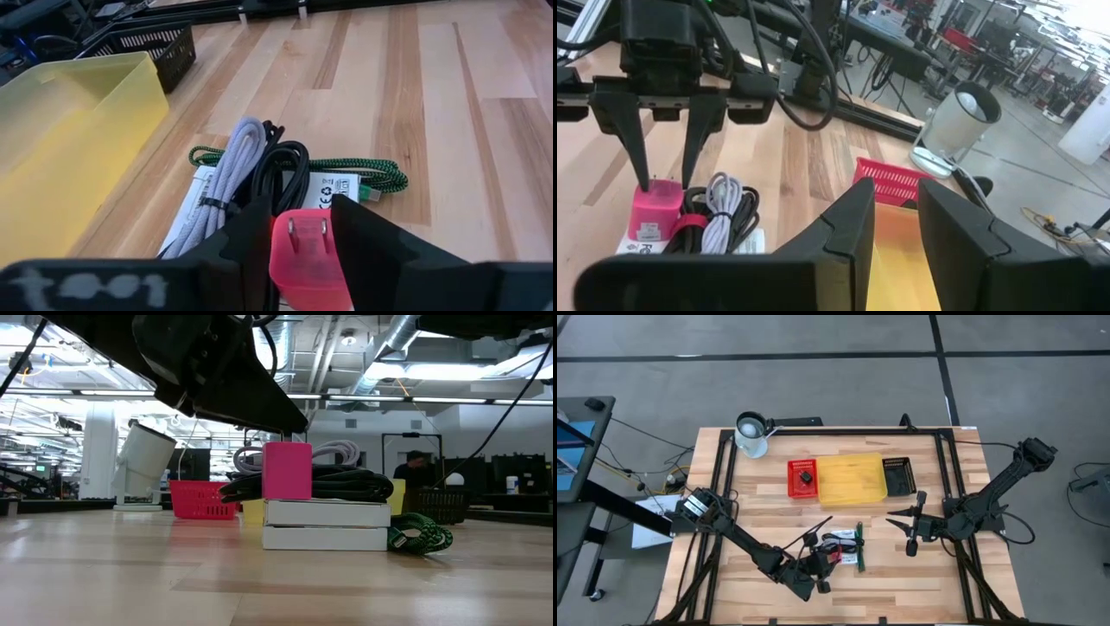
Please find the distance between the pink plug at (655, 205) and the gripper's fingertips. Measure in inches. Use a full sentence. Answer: The pink plug at (655, 205) sits 9.1 inches from the gripper's fingertips.
